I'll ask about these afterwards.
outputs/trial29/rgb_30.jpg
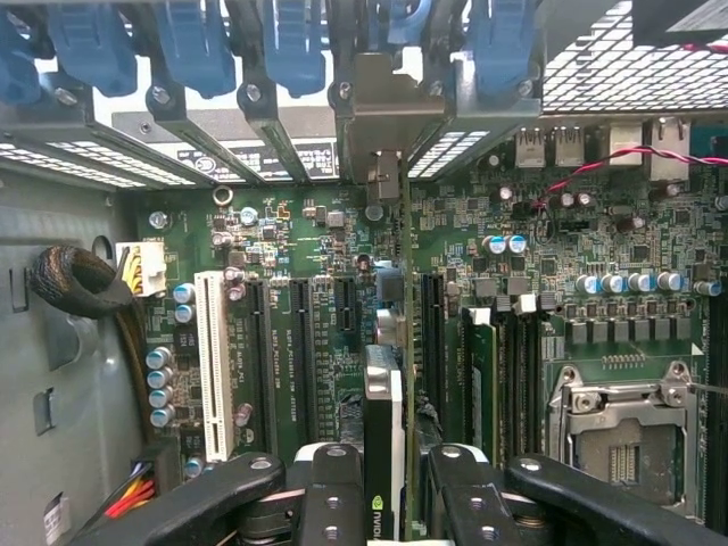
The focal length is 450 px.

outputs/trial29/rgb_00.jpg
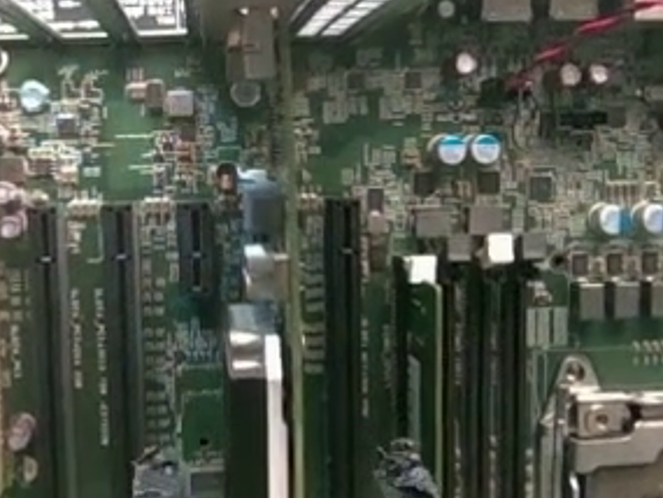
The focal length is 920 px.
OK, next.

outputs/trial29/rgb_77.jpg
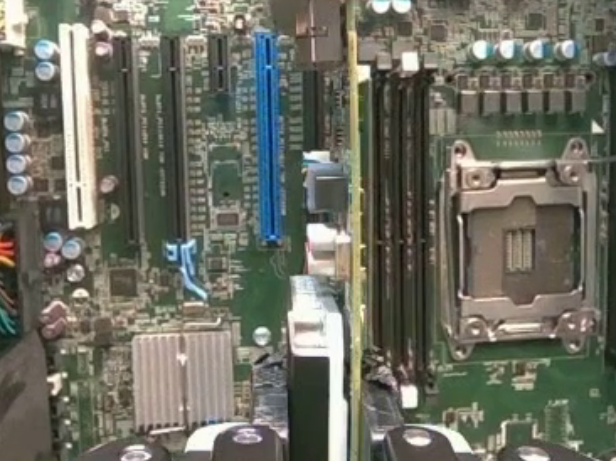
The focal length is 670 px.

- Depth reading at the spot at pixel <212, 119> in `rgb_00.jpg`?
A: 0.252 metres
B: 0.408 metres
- A
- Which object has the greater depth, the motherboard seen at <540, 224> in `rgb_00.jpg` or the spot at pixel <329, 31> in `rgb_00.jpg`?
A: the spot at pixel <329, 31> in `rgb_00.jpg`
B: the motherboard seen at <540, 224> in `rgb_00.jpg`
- B
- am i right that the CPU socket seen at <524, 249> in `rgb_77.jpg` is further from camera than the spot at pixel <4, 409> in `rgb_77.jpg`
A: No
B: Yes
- B
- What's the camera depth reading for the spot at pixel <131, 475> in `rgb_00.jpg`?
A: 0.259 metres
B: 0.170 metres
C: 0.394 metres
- A
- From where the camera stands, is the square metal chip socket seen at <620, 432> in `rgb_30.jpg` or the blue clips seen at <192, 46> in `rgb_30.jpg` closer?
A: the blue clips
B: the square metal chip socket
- A
